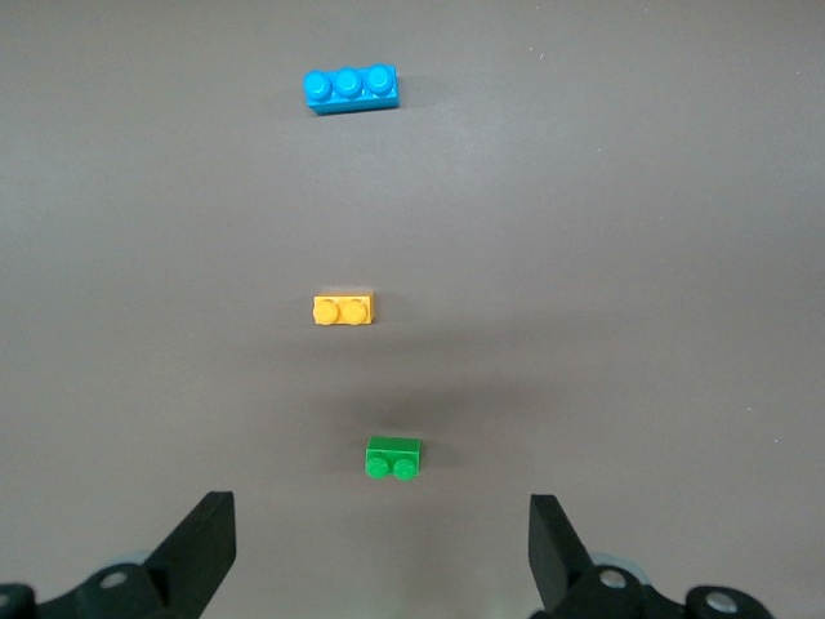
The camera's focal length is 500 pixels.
**Question:** Ranked by vertical place in the image, with rank 1 nearest the top edge, which of the yellow block @ column 333, row 308 or the green brick @ column 391, row 454 has the higher-numbered rank?
**Answer:** The green brick.

**Question:** If the right side of the image is trimmed away right up to the gripper, is the yellow block @ column 333, row 308 removed?
**Answer:** No.

